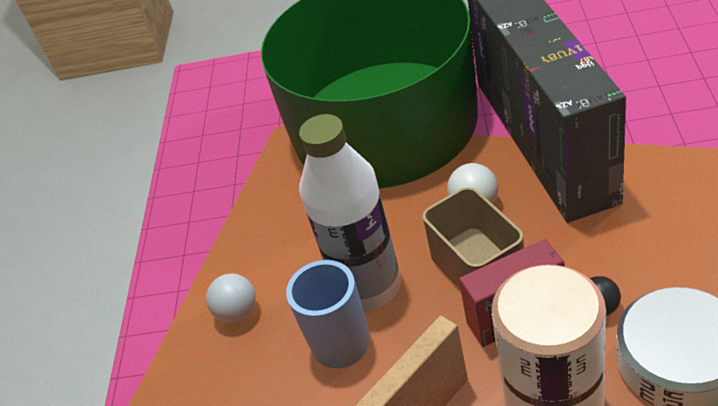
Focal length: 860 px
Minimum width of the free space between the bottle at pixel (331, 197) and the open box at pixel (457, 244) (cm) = 2.9
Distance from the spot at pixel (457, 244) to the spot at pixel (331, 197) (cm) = 15.6
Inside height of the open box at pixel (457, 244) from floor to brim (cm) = 4.7
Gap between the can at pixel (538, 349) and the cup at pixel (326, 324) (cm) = 11.2
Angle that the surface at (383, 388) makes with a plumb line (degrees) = 90
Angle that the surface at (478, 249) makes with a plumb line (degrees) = 90
